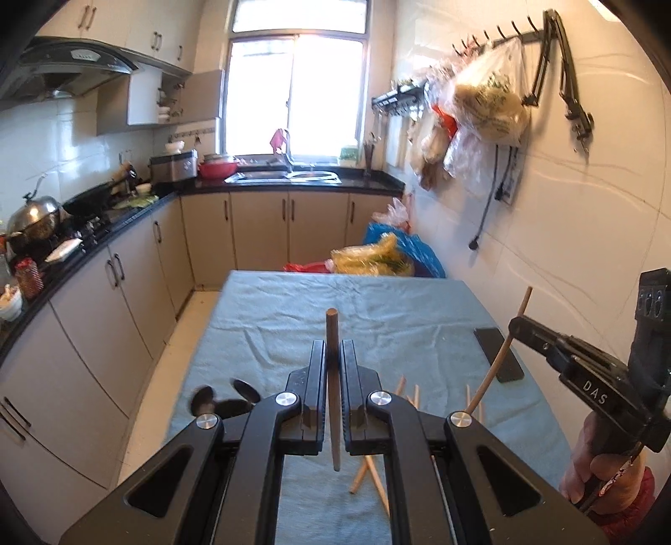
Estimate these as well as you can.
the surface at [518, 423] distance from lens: 32.4 cm
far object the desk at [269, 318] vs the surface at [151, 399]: the surface at [151, 399]
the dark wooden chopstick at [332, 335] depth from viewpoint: 11.1 cm
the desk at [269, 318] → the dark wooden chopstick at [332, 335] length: 44.9 cm
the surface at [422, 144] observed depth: 93.9 cm
